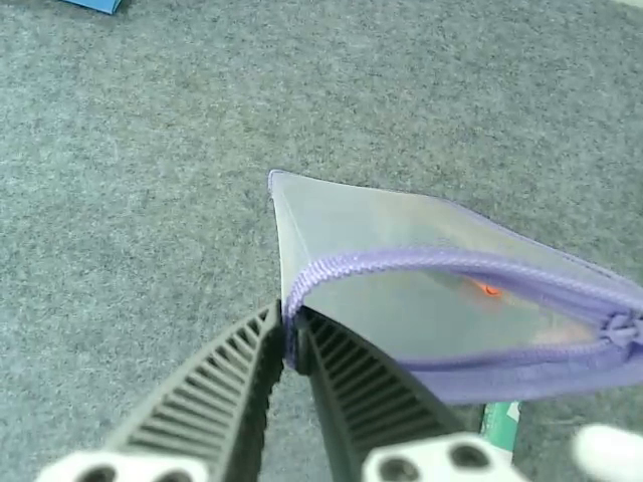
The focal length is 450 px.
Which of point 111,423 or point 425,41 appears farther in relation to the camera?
point 425,41

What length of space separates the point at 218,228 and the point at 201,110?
0.094m

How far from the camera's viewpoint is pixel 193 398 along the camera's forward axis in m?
0.095

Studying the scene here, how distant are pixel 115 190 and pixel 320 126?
15.4 centimetres

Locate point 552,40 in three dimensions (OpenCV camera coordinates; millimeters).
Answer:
(197, -171, 387)

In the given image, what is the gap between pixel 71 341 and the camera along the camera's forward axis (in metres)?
0.281

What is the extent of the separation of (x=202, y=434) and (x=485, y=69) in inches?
14.61

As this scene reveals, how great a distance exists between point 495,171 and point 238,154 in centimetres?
19.3

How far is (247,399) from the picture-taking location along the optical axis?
3.70 inches

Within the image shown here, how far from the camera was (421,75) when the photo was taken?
1.197ft

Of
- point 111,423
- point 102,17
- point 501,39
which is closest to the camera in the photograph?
point 111,423

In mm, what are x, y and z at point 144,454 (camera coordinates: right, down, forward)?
(-31, 37, 80)

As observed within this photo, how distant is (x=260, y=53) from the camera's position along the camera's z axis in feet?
1.171

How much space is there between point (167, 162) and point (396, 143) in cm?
16.9

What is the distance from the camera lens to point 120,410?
27.2 centimetres

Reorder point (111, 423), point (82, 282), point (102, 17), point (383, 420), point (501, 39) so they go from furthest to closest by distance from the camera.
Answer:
point (501, 39)
point (102, 17)
point (82, 282)
point (111, 423)
point (383, 420)

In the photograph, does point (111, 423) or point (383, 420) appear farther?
point (111, 423)

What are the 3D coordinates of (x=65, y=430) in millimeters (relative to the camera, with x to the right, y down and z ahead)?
(-149, 111, 266)

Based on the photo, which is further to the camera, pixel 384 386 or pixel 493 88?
pixel 493 88

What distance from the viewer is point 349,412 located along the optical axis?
9.1 centimetres

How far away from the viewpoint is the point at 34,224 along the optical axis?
30.2 cm

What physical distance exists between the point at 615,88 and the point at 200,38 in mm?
341

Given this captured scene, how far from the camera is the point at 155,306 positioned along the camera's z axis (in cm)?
29.2
